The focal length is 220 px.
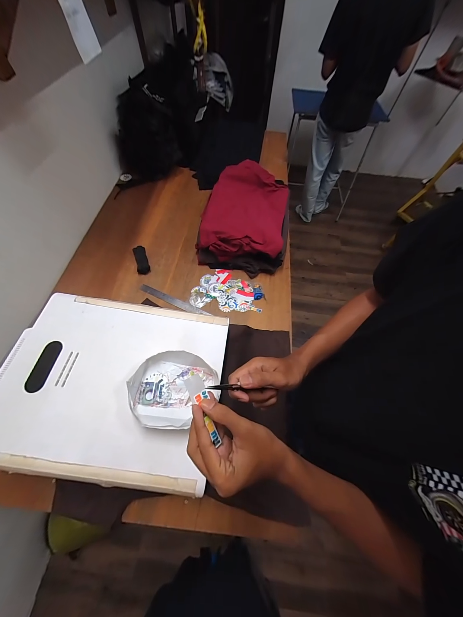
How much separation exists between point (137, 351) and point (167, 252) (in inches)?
19.62

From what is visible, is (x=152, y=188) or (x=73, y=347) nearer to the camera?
(x=73, y=347)

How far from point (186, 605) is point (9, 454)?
0.855m

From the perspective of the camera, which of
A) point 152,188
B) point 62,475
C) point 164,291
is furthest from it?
point 152,188

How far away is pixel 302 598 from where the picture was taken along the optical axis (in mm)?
1000

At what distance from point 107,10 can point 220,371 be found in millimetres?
1498

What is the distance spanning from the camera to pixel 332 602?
1.000 m

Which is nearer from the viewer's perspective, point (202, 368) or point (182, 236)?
point (202, 368)

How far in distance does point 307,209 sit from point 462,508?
7.911 ft

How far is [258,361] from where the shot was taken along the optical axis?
0.340 m

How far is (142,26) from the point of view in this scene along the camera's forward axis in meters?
1.086

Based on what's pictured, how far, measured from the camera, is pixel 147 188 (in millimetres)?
1140

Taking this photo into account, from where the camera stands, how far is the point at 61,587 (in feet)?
3.302

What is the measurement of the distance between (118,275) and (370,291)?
83.7 centimetres

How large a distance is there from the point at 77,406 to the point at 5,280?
0.803 metres

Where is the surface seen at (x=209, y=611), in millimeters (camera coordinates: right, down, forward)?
(-76, 1062, 768)

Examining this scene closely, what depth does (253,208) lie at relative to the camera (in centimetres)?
103.7

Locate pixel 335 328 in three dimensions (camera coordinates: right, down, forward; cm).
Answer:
(19.3, 3.8, 40.8)

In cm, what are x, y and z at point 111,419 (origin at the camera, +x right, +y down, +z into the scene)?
(-26.4, 24.4, 48.1)

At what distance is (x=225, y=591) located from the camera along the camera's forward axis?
0.827 meters

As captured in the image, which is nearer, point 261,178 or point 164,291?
point 164,291

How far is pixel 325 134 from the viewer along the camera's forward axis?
5.264 ft

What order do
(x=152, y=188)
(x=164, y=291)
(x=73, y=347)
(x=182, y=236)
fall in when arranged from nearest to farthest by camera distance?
(x=73, y=347)
(x=164, y=291)
(x=182, y=236)
(x=152, y=188)
